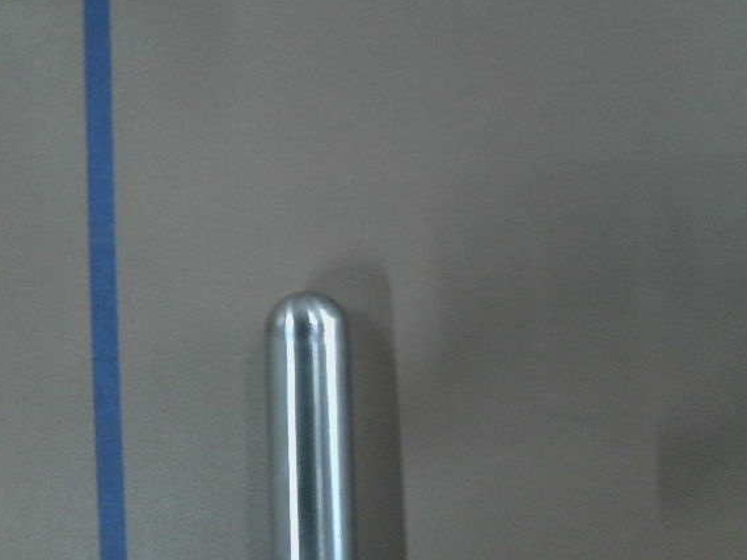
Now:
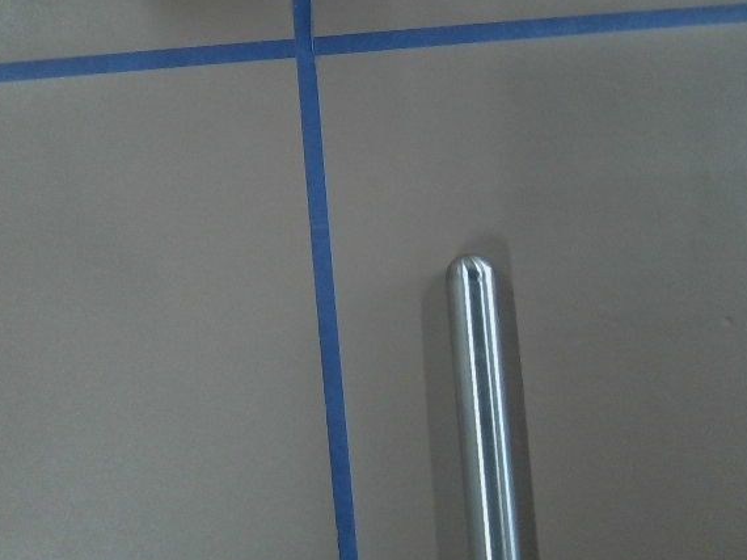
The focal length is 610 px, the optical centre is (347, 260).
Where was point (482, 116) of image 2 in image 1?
[357, 59]
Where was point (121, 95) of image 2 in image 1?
out of view
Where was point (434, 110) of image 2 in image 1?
[279, 53]
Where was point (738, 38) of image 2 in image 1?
out of view
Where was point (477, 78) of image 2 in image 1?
out of view
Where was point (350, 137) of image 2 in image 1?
[151, 99]
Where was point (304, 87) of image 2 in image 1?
[91, 25]
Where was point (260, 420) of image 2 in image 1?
[11, 529]
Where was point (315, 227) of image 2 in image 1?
[96, 240]
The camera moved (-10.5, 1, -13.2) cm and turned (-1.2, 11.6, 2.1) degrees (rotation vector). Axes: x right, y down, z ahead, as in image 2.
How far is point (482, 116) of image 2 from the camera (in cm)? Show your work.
Same point in image 1: (357, 59)
Lens distortion: small
Corrected for the turn = (357, 59) rotated by (1.2, -11.6, -2.1) degrees = (224, 43)
Disparity in x = 224 - 482 = -258 px
Pixels from centre = 224 - 347 = -123 px
Depth = (focal length * move right - pixels from centre * move ahead) / disparity = (610 * (-10.5) - (-123) * (-13.2)) / (-258) = (-6405 - 1623.6) / (-258) = -8028.6 / (-258) = 31.1 cm
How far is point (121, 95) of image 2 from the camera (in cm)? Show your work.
Same point in image 1: out of view, so can't triangulate
Depth by eye ≈ 31.3 cm
